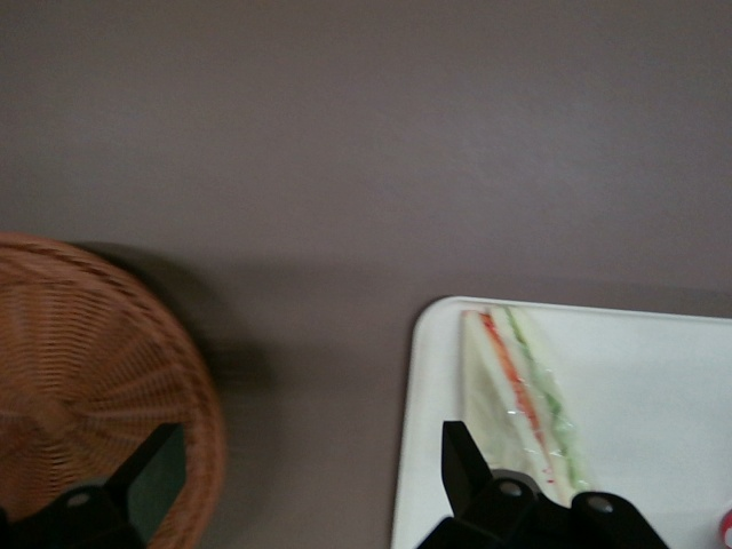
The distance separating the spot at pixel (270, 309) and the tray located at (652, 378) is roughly 315 mm.
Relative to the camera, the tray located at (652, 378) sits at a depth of 360 mm.
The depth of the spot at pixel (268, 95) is 328 mm.
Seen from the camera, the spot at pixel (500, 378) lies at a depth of 358 mm.
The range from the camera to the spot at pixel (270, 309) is 353 mm.
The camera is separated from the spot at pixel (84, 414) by 350 mm.
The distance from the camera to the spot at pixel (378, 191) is 339 mm.
